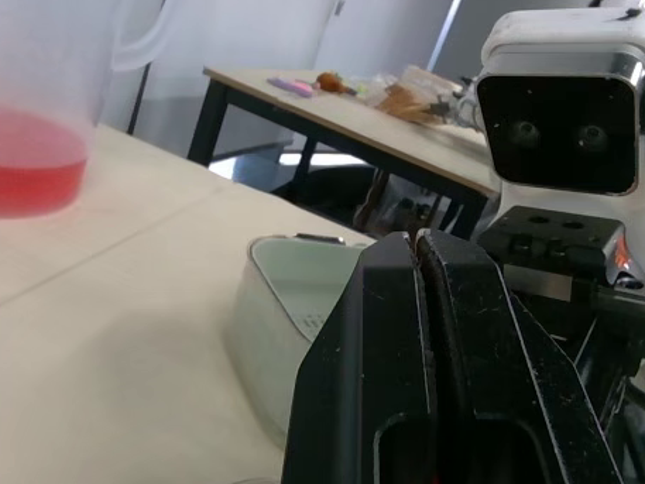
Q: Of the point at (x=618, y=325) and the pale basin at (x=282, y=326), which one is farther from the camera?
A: the pale basin at (x=282, y=326)
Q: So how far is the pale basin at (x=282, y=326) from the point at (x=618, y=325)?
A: roughly 0.210 metres
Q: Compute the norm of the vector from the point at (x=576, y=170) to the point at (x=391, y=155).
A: roughly 1.063 metres
